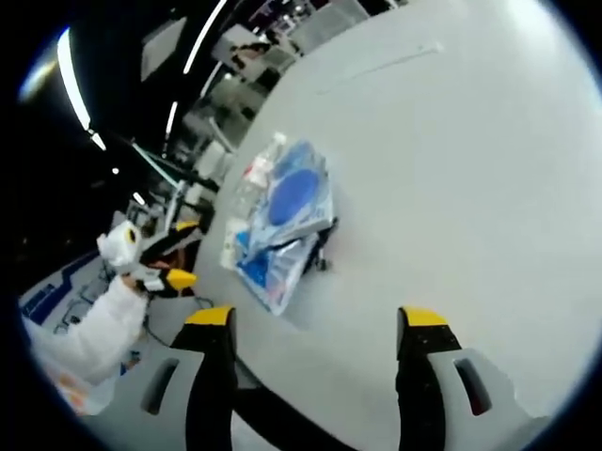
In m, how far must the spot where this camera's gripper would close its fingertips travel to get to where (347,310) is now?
0.063

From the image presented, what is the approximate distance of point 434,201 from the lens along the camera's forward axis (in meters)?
0.156

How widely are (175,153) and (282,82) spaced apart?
13.870 ft

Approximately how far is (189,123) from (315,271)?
16.298ft

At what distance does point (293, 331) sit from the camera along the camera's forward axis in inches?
8.28

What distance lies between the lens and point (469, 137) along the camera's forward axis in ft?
0.465

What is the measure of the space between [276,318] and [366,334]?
0.132 meters

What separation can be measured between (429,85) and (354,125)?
0.137m

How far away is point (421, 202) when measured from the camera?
16.5cm

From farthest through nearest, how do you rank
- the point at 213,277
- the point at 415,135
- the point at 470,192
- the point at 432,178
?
the point at 213,277
the point at 415,135
the point at 432,178
the point at 470,192

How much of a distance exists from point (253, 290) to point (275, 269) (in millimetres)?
83

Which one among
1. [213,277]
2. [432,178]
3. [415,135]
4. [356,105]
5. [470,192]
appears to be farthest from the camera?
[213,277]

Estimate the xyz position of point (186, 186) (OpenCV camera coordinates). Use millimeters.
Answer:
(-484, -130, 655)

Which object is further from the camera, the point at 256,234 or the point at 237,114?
the point at 237,114

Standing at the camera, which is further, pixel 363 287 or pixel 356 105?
pixel 356 105

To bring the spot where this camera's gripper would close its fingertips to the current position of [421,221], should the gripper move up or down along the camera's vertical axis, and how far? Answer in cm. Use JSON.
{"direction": "up", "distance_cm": 5.4}

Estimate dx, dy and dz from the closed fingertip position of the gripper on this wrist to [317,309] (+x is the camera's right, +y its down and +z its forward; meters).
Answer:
(-0.005, 0.042, 0.074)

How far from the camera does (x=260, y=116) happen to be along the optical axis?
0.739 meters

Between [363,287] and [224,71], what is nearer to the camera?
[363,287]

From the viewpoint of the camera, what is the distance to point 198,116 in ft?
11.852

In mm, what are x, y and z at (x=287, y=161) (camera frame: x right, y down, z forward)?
(-42, -101, 330)

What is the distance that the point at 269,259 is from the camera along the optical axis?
0.614ft

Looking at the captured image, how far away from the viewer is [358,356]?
0.147 meters

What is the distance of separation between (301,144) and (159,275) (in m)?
0.322

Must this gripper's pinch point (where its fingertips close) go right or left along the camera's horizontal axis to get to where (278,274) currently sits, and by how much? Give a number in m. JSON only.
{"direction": "left", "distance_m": 0.043}

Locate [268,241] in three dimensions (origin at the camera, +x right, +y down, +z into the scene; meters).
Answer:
(-0.044, 0.022, 0.197)

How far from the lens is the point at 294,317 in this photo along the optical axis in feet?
0.717
